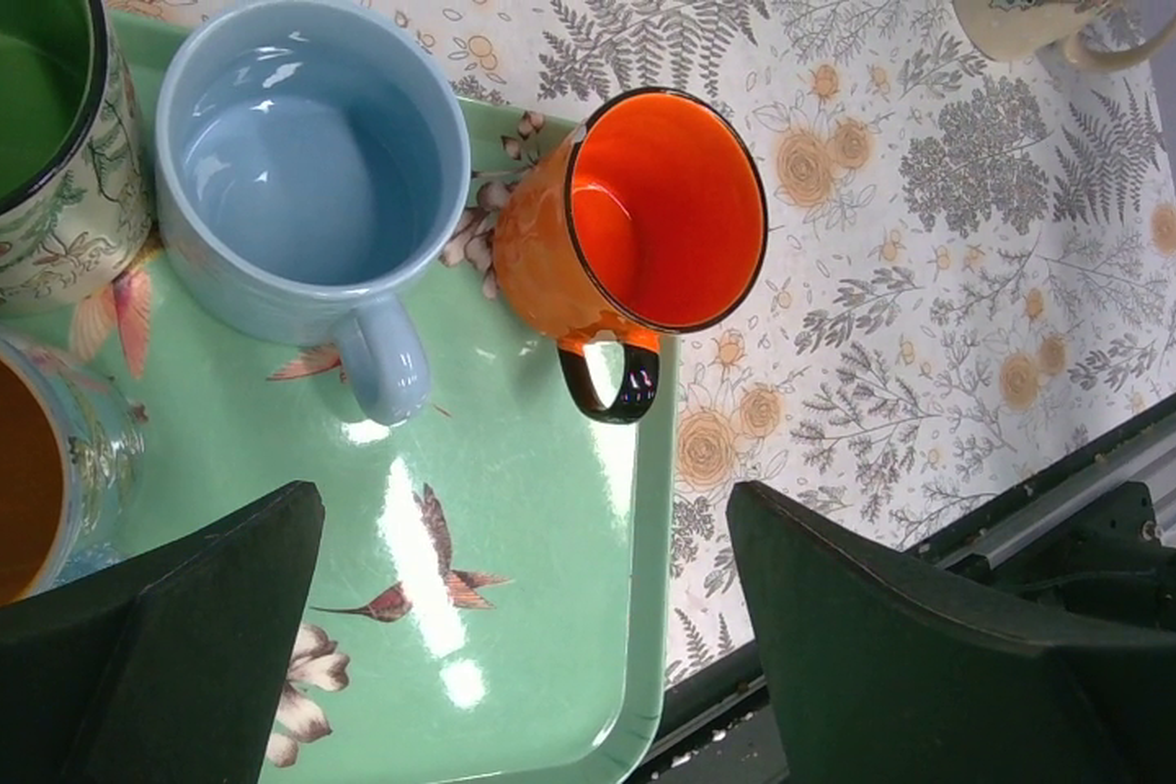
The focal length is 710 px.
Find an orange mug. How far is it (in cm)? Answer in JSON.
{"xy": [629, 237], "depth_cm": 33.8}
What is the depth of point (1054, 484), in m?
0.483
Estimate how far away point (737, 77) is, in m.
0.379
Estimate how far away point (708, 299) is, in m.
0.276
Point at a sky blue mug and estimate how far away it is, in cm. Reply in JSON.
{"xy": [312, 138], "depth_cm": 28.0}
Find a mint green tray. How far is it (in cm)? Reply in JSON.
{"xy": [498, 686], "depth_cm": 31.4}
